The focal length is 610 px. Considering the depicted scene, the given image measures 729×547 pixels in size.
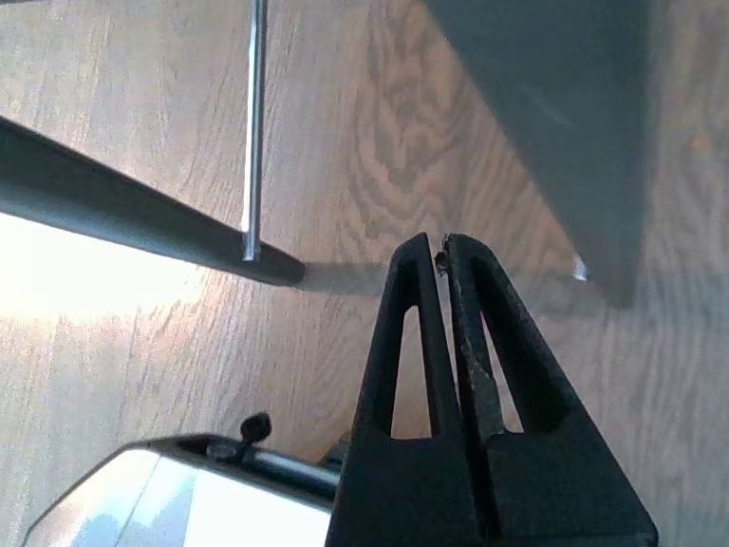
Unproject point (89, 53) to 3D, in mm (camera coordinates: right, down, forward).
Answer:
(-351, -281, 799)

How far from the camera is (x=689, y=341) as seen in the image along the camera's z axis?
0.47 m

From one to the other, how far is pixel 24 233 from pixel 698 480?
841mm

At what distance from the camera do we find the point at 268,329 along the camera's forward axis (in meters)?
0.66

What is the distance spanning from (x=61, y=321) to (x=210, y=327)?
236 mm

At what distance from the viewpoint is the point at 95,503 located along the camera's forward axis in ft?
1.53

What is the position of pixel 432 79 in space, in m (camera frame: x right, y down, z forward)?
(0.067, -0.191, 0.598)

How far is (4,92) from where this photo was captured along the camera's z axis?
0.86 m

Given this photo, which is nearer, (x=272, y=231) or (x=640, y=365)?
(x=640, y=365)

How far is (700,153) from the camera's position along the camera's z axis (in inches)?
19.03

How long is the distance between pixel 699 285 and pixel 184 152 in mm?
557

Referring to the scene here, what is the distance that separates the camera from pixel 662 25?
20.09 inches

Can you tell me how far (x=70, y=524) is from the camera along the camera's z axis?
1.553ft

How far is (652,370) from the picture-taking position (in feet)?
1.58

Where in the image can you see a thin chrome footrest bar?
(253, 120)

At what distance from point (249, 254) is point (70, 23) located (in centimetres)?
50.5

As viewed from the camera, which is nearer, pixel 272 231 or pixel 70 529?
pixel 70 529

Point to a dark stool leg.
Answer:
[27, 185]
